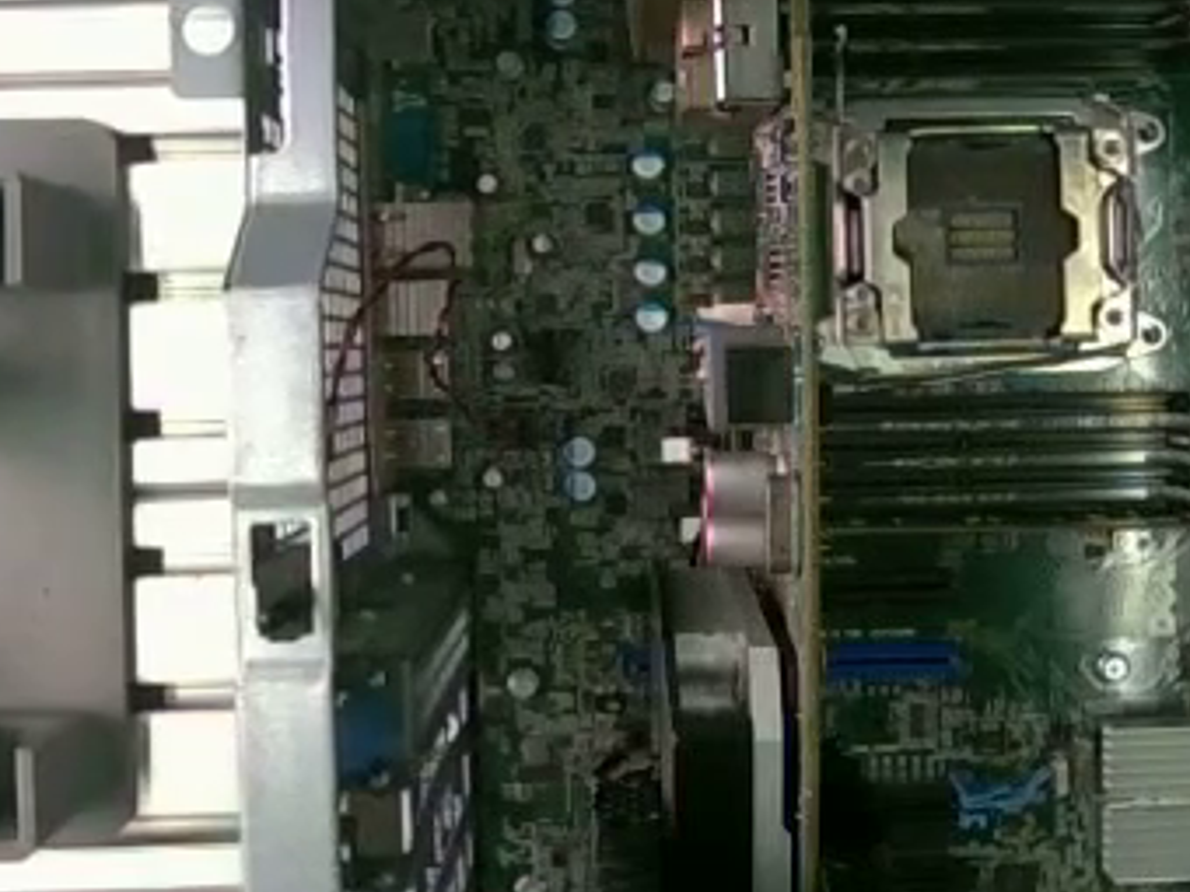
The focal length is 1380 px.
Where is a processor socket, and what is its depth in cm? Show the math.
Position in the image: (988, 218)
Opposite edges: (833, 238), (1134, 233)
Apparent size = sqrt((1134 - 833)**2 + (238 - 233)**2) = 301 px
Physical size ~ 8.3 cm
Distance = focal length * physical size / apparent size = 1380 * 8.3 / 301 = 38.1 cm
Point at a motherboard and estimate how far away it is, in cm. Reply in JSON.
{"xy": [1149, 655], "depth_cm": 38.6}
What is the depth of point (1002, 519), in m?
0.38
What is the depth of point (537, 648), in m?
0.38
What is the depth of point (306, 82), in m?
0.24
